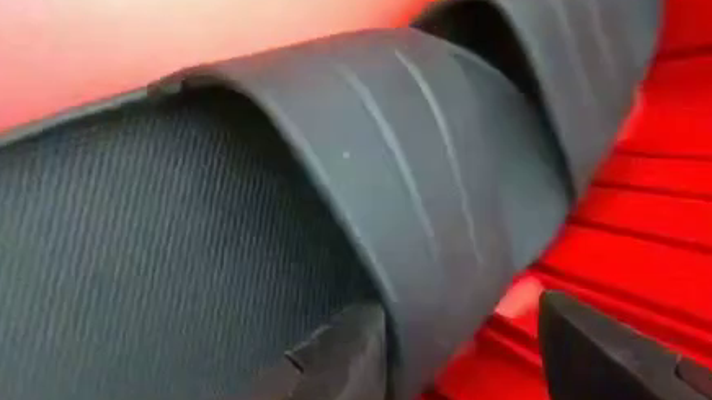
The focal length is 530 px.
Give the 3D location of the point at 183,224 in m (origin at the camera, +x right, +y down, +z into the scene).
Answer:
(-0.047, 0.007, 0.150)

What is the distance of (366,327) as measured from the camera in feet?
0.277

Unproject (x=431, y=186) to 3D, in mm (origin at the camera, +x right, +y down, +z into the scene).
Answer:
(20, -3, 139)

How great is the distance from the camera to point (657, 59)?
0.735 ft

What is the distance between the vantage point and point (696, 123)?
19.5 centimetres

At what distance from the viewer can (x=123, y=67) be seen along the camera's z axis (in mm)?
163

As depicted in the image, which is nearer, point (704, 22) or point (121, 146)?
point (121, 146)

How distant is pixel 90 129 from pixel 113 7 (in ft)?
0.143

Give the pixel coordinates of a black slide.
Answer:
(378, 168)

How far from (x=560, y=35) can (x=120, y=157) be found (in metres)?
0.142

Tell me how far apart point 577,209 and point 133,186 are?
0.502 ft

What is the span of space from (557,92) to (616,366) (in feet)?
0.416

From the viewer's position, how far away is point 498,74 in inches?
6.85

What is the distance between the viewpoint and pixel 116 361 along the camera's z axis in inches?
5.75

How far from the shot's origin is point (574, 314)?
0.285 feet

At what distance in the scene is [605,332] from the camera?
0.259 feet

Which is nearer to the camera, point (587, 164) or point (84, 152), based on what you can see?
point (84, 152)
